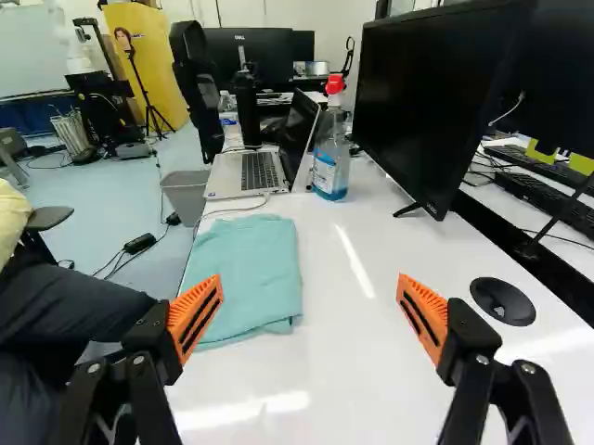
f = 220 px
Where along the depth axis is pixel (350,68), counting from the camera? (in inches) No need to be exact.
133
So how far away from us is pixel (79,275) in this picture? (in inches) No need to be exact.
24
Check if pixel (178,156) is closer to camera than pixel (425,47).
No.
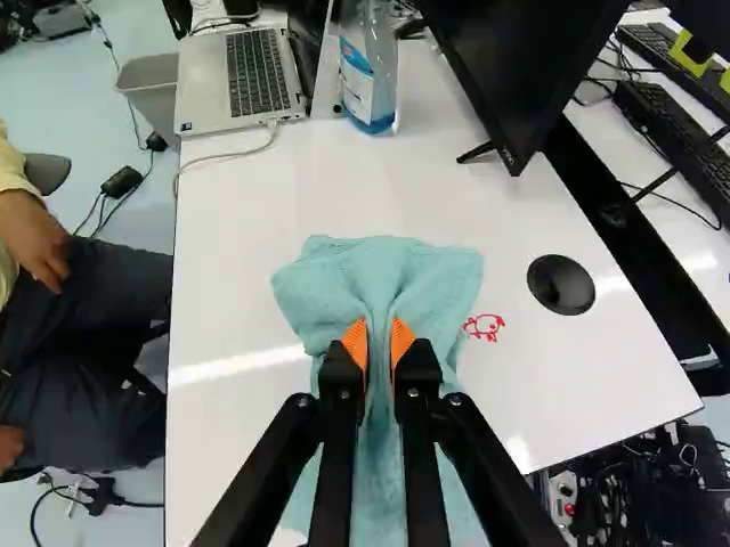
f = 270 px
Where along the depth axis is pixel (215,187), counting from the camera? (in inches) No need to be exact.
16
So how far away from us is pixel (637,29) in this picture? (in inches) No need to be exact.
24
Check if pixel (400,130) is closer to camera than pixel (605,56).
Yes.
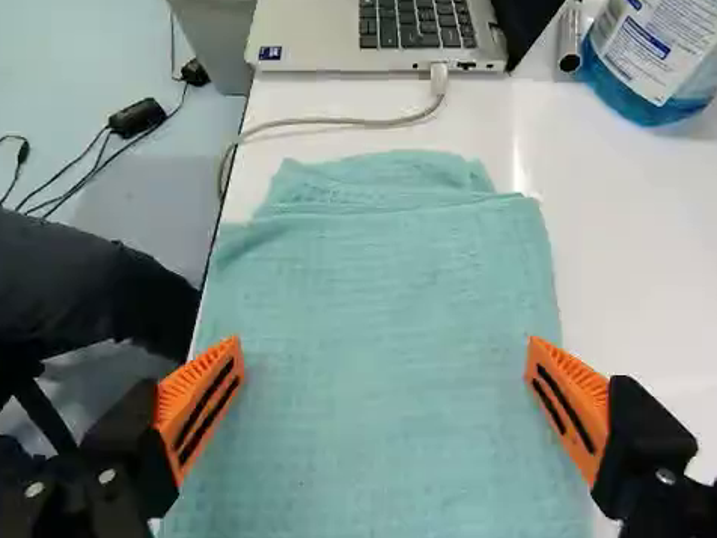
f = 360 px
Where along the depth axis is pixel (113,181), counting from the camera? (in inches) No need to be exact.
51
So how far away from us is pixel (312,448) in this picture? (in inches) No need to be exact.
7
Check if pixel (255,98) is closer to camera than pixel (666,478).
No.
